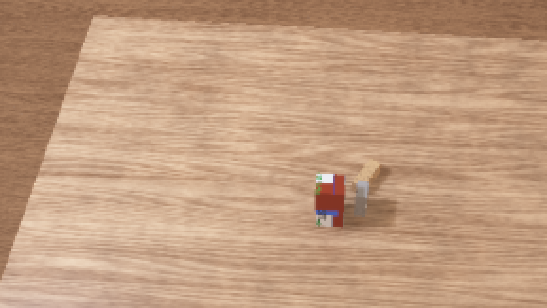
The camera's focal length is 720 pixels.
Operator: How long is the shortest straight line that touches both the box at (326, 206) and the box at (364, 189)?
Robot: about 1.5 centimetres
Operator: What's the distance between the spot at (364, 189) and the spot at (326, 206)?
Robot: about 6.4 centimetres
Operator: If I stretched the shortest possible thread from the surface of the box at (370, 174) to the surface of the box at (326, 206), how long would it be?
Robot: about 3.4 centimetres
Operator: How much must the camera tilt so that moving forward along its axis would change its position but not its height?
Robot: about 57 deg
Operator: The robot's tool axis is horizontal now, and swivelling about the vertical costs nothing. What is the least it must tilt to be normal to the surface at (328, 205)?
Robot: about 0 deg
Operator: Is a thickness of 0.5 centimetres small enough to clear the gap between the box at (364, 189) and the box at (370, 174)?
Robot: yes
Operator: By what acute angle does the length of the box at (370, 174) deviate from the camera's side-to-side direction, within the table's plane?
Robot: about 52 deg
